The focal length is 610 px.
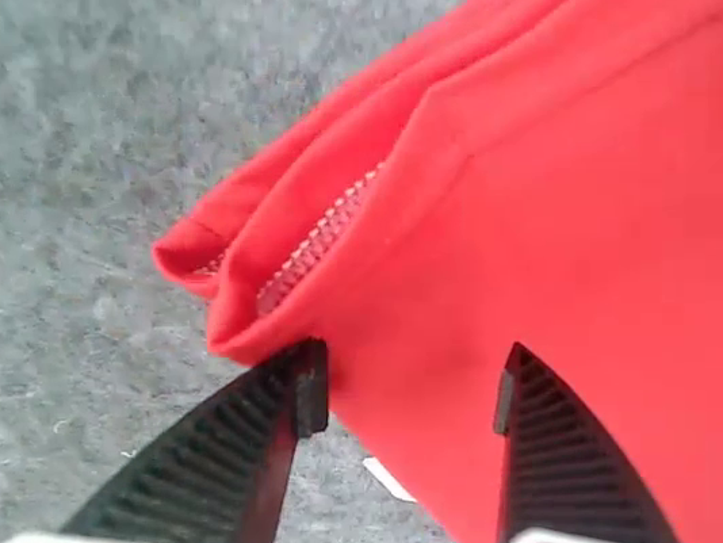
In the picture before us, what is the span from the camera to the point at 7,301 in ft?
0.494

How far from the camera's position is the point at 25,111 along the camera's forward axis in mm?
135

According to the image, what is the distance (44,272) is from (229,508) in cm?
9.1

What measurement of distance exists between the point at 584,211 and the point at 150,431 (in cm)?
12.2

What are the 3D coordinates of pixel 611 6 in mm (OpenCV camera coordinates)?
(50, -53, 120)

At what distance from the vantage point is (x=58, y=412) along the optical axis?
0.161m

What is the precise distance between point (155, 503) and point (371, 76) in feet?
0.294

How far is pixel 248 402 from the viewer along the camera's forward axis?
0.358ft

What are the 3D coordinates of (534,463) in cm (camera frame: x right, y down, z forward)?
(2.6, 2.9, 9.4)

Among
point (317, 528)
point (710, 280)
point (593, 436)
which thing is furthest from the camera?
point (317, 528)

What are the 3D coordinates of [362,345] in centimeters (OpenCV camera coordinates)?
(0.0, 1.7, 14.2)

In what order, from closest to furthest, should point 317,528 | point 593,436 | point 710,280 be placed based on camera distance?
point 593,436, point 710,280, point 317,528

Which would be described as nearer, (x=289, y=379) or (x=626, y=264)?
(x=289, y=379)

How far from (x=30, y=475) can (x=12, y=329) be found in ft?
0.142

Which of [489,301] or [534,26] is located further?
[489,301]

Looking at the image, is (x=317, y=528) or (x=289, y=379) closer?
(x=289, y=379)

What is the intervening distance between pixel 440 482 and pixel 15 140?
130 mm

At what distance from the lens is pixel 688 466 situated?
0.513ft

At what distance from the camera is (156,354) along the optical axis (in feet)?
0.509

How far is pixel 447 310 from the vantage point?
0.464ft

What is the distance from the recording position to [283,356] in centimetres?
12.6

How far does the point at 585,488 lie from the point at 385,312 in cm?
6.2

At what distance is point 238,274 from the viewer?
12.9cm
